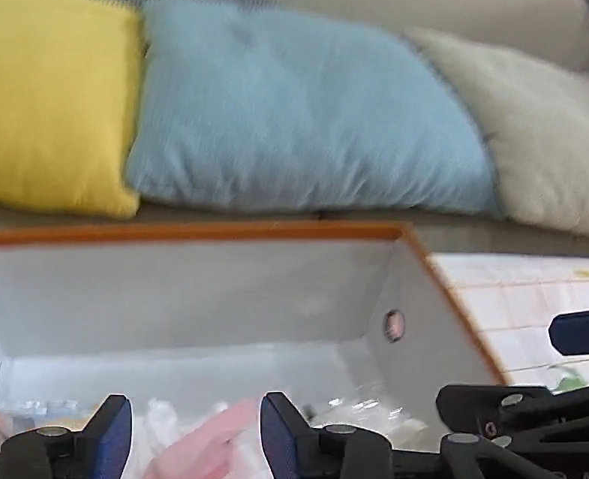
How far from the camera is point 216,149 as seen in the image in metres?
0.516

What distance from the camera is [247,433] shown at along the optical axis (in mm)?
270

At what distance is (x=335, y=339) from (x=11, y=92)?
384mm

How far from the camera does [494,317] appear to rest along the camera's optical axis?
50.5cm

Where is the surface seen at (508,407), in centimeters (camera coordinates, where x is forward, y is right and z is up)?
(15.1, 6.4, -4.7)

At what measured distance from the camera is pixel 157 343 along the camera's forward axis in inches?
15.22

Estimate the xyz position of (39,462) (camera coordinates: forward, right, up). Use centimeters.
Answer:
(8.2, -4.2, -3.8)

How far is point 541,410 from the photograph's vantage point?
13.6cm

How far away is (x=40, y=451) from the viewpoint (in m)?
0.086

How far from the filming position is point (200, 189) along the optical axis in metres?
0.519

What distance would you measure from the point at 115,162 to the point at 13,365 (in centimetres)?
21.8

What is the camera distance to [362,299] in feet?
1.366

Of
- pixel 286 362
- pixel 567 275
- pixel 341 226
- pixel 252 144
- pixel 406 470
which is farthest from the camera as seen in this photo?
pixel 567 275

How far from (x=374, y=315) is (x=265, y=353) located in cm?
8.8

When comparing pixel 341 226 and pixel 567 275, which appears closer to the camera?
pixel 341 226

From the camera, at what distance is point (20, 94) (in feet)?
1.604

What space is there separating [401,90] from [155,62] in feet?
0.927

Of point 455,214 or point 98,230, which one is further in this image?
point 455,214

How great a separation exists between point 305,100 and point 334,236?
24.6cm

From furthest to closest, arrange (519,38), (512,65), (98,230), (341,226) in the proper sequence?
(519,38) > (512,65) > (341,226) > (98,230)

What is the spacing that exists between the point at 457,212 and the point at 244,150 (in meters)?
0.268

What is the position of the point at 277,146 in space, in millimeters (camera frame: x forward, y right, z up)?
(532, -15, 89)

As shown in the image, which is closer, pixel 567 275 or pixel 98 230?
pixel 98 230
